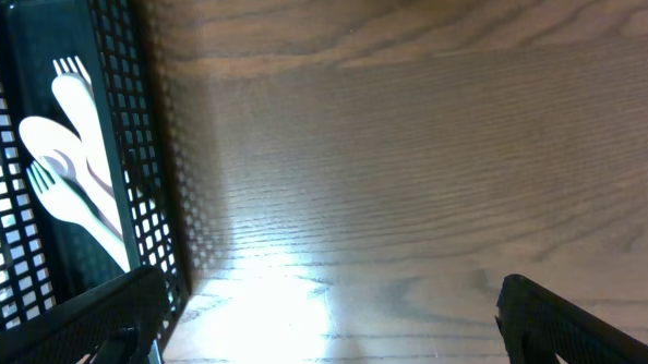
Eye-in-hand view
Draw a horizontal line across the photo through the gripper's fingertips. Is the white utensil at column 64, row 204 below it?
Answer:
No.
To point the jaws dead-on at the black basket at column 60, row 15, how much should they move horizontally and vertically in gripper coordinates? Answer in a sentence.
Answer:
The sideways and vertical offset from the gripper's axis to the black basket at column 60, row 15 is 20.8 centimetres to the left and 6.6 centimetres up.
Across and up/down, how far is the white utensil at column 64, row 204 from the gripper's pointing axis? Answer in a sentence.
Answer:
The sideways and vertical offset from the gripper's axis to the white utensil at column 64, row 204 is 20.0 centimetres to the left and 6.3 centimetres down.
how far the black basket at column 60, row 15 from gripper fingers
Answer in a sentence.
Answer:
Measured at the fingertips, my distance to the black basket at column 60, row 15 is 31.0 centimetres.
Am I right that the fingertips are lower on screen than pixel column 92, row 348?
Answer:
No.
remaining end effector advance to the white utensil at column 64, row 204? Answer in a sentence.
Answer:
The axial distance from the jaws to the white utensil at column 64, row 204 is 15.6 centimetres.
